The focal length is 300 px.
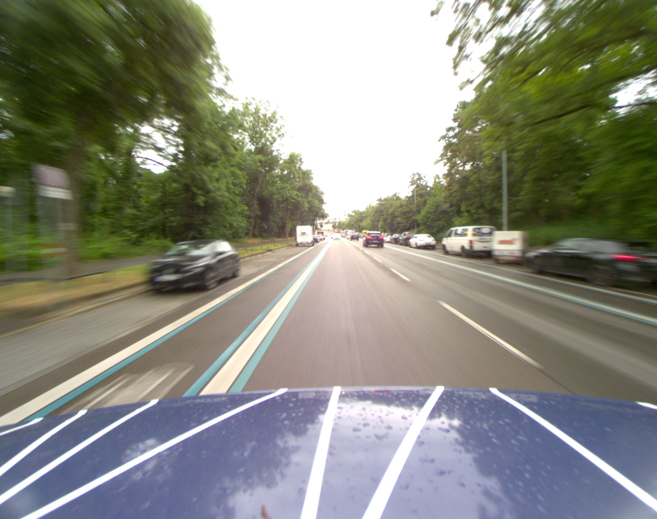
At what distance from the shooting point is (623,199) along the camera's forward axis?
12.5 metres

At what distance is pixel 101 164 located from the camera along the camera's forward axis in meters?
18.3

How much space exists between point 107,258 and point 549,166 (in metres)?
25.9

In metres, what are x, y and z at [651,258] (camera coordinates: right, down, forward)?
(8.82, -0.04, 8.06)

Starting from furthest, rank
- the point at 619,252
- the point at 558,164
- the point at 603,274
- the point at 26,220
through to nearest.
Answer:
the point at 26,220, the point at 558,164, the point at 603,274, the point at 619,252

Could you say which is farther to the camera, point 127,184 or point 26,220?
point 26,220

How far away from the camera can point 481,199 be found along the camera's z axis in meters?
24.5

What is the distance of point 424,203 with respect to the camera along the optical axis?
4442cm

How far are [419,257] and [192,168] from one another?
1671cm

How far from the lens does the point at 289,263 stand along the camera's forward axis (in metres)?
17.1

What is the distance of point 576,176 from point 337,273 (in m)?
15.1

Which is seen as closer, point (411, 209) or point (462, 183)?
point (462, 183)

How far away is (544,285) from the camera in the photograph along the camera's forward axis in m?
9.82

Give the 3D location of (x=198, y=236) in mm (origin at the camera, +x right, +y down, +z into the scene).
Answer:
(-11222, -2089, 26575)

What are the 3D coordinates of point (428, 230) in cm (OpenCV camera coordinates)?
(1188, -345, 3577)

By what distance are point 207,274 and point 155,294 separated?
1.58 m

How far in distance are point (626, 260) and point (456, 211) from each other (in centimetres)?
2517

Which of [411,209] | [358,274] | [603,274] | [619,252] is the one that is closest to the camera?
[619,252]

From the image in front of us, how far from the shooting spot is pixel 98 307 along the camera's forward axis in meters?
7.45

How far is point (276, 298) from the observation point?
316 inches

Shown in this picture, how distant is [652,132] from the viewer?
34.2 ft

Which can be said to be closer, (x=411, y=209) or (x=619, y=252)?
(x=619, y=252)

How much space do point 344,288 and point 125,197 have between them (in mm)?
17170
